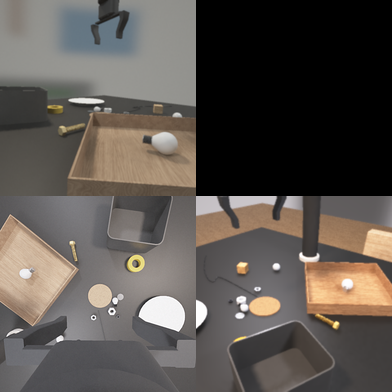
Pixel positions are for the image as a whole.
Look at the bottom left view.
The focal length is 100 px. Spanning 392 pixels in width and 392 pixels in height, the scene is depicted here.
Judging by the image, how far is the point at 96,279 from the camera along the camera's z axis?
0.402 m

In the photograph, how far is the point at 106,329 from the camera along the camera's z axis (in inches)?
16.81

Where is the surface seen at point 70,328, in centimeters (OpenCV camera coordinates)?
(-11.8, 14.8, 43.2)

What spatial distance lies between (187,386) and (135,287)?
50.7 cm

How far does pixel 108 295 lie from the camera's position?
0.404 m

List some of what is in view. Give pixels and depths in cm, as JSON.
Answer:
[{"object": "nut", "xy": [113, 312], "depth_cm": 40.8}, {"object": "bulb", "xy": [115, 301], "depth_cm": 38.9}, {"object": "coaster", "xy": [99, 295], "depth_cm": 40.6}, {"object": "coin", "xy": [120, 297], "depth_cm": 40.6}, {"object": "bolt", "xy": [73, 250], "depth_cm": 37.7}]

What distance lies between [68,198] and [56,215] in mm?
73

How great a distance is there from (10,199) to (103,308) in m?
0.539

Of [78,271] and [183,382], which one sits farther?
[183,382]

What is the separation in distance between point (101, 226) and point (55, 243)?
189mm

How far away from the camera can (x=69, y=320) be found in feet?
1.404

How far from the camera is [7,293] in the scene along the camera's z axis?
41.9 cm

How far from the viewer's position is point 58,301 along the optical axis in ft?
1.375

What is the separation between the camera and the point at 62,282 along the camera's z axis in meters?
0.405

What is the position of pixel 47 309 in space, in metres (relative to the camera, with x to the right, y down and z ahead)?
(-0.206, 0.063, 0.407)

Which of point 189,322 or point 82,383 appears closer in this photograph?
point 82,383

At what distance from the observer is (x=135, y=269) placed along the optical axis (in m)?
0.374

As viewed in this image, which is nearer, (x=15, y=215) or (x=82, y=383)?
(x=82, y=383)
